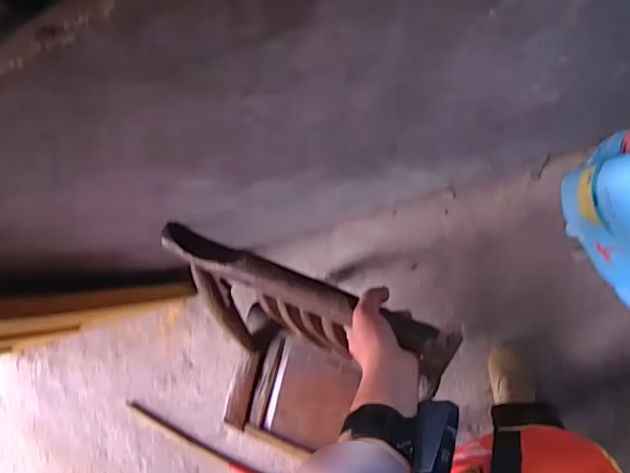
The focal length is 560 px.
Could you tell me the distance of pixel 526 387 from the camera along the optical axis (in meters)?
1.131

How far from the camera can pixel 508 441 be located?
56.5 centimetres

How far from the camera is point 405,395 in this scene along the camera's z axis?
19.65 inches

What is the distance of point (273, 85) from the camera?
0.409 metres

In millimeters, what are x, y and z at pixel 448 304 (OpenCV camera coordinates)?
(292, 153, 1207)

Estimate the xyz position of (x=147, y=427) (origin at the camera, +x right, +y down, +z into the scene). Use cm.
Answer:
(-49.9, 52.8, 145.9)

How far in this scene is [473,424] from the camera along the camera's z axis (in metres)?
1.181

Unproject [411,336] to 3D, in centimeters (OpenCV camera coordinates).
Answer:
(9.9, 10.6, 58.2)

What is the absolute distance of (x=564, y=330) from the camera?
1.108 metres

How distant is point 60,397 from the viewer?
5.071ft

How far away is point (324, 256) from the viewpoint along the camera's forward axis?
50.54 inches

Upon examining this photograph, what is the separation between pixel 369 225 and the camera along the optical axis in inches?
50.04
